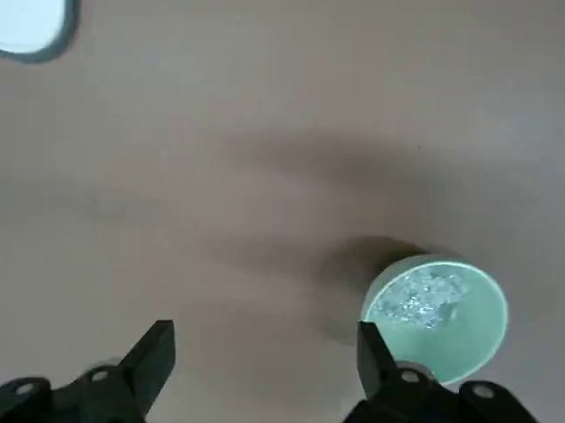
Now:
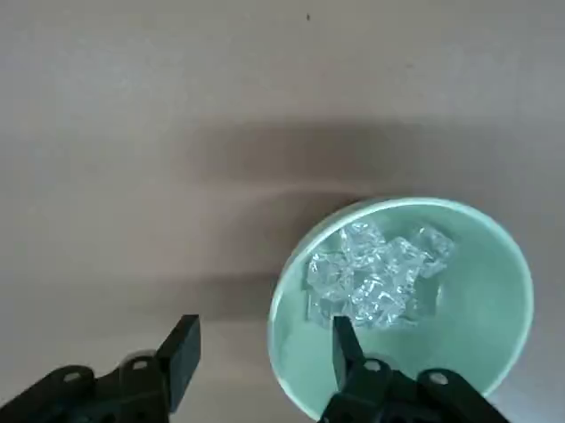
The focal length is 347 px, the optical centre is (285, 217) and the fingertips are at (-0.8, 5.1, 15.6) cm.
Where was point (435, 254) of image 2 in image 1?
[457, 294]
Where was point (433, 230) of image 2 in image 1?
[460, 280]
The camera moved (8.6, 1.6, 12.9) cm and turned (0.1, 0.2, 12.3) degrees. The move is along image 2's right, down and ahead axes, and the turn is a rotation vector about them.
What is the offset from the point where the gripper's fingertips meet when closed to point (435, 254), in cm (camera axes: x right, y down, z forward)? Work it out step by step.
Match in image 1: (457, 294)
Lens distortion: small
With the camera's turn undone = (457, 294) rotated by (-0.1, -0.2, -12.3) degrees = (468, 256)
Parallax in x = 468 - 435 = 33 px
Pixels from centre = 468 - 285 = 183 px
Depth = (focal length · move right - pixels from centre · move ahead) / parallax = (347 · 8.6 - 183 · 12.9) / 33 = (2984.2 - 2360.7) / 33 = 623.5 / 33 = 18.9 cm
Right of the camera = (x - centre x) · depth / focal length = (435 - 285) · 18.9 / 347 = 8.2 cm
Down from the camera = (y - centre y) · depth / focal length = (254 - 217) · 18.9 / 347 = 2.0 cm
From the fingertips = (right, down, depth) - fingertips = (8.2, 2.0, 18.9) - (-0.8, 5.1, 15.6) = (9.0, -3.1, 3.3) cm
Between the fingers? no
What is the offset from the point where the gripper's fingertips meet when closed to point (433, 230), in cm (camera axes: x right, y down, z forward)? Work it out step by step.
Match in image 1: (460, 280)
Lens distortion: small
With the camera's turn undone = (460, 280) rotated by (-0.1, -0.2, -12.3) degrees = (468, 242)
Parallax in x = 468 - 433 = 35 px
Pixels from centre = 468 - 285 = 183 px
Depth = (focal length · move right - pixels from centre · move ahead) / parallax = (347 · 8.6 - 183 · 12.9) / 35 = (2984.2 - 2360.7) / 35 = 623.5 / 35 = 17.8 cm
Right of the camera = (x - centre x) · depth / focal length = (433 - 285) · 17.8 / 347 = 7.6 cm
Down from the camera = (y - centre y) · depth / focal length = (230 - 217) · 17.8 / 347 = 0.7 cm
From the fingertips = (right, down, depth) - fingertips = (7.6, 0.7, 17.8) - (-0.8, 5.1, 15.6) = (8.4, -4.4, 2.2) cm
Between the fingers? no
